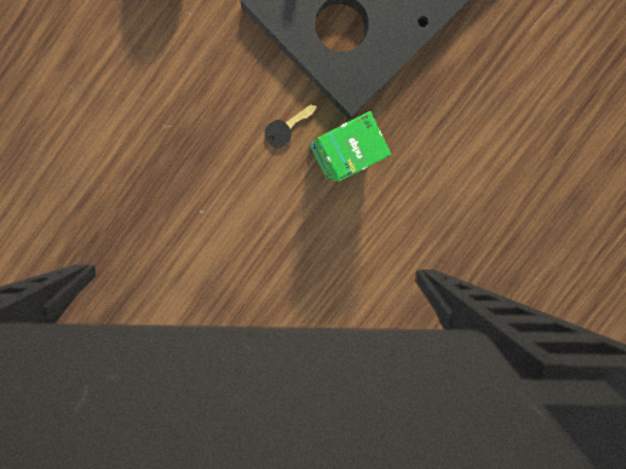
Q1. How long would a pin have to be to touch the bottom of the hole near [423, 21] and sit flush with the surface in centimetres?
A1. 0.8 centimetres

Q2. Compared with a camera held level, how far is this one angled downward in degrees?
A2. 80 degrees

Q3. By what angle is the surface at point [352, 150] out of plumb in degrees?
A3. 90 degrees

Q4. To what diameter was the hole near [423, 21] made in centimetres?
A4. 0.7 centimetres

